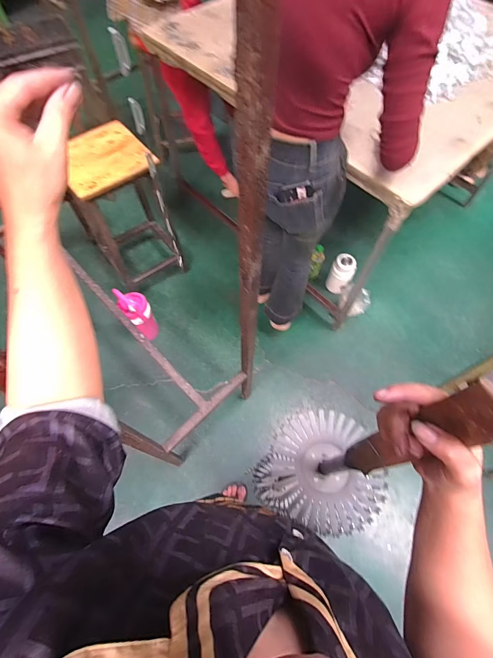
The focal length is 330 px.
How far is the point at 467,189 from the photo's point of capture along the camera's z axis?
6.010 feet

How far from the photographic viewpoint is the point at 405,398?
260 millimetres

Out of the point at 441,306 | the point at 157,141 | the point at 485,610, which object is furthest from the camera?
the point at 157,141

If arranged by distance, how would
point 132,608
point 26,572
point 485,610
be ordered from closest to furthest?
point 26,572 < point 132,608 < point 485,610

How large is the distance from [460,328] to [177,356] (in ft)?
4.356

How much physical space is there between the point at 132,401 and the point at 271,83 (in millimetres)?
1330

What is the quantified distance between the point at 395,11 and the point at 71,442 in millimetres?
746

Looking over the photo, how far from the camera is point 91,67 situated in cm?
178.5

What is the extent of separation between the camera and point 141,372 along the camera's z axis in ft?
4.836

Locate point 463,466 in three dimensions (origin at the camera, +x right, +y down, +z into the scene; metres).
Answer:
(0.160, 0.101, 0.243)

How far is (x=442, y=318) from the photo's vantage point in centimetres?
159.9

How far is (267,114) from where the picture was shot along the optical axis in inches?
14.01

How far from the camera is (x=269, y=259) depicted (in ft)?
4.290

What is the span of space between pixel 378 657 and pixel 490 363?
0.963 meters

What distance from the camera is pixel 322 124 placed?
66.0 cm

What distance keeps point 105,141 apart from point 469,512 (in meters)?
1.462

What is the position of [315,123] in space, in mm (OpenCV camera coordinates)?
(136, -408, 656)

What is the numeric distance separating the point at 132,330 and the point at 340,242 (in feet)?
3.956

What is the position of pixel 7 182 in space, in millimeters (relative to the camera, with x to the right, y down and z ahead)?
(-186, -114, 257)

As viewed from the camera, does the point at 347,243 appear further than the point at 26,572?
Yes

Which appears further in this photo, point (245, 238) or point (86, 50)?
point (86, 50)

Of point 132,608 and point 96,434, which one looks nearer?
point 132,608

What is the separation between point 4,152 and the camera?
9.64 inches
